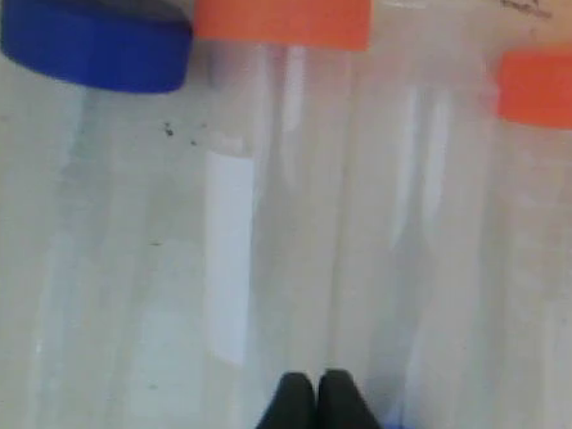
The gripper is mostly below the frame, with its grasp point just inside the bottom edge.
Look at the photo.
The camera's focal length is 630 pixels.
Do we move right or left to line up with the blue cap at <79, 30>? Left
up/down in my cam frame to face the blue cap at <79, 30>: Up
